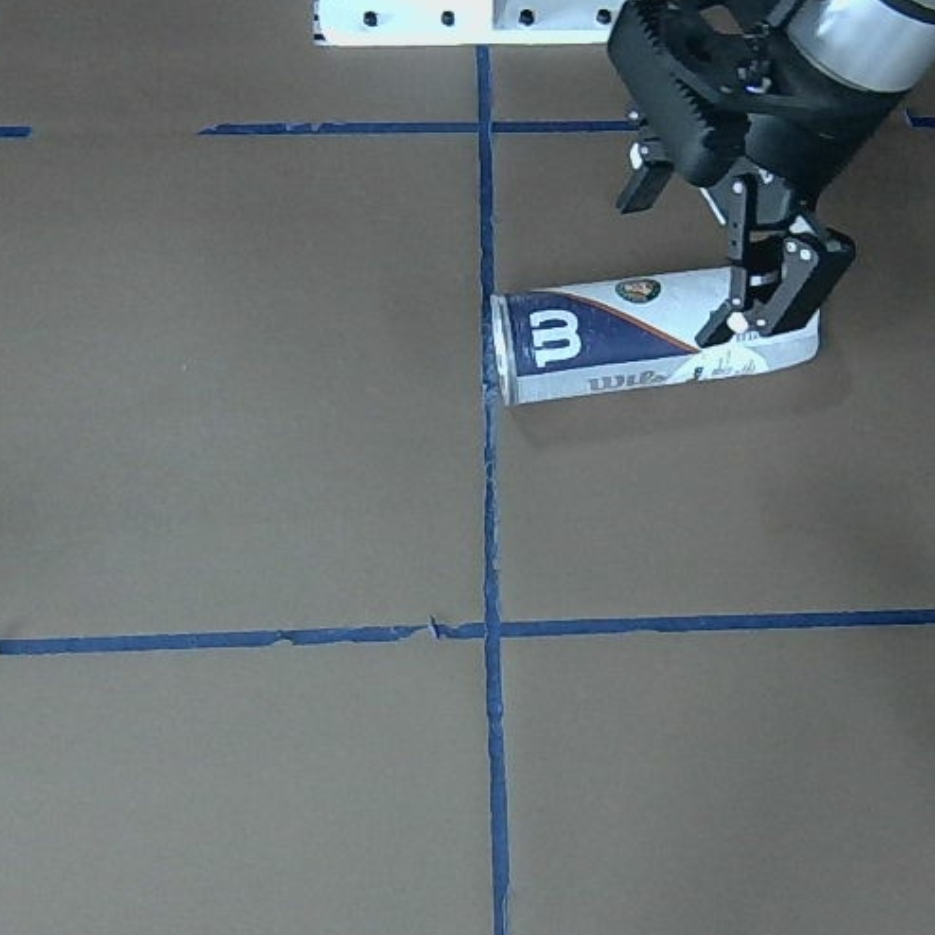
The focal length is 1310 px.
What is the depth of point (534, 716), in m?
0.81
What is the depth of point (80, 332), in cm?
90.8
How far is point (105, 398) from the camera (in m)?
0.89
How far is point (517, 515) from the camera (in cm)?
86.4
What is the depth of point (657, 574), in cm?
85.4
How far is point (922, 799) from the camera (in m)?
0.80
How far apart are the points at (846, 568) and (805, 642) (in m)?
0.06
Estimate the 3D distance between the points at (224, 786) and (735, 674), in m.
0.32
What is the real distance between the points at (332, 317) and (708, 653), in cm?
35.1
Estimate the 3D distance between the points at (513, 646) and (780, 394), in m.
0.26
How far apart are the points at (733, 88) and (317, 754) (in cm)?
47.9
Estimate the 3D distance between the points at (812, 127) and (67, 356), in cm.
56.0
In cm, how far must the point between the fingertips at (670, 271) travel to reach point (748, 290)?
7.4
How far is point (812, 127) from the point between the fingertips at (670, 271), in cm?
14.8
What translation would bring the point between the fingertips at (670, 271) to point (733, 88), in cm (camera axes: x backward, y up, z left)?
17.7, 4.7, -1.3
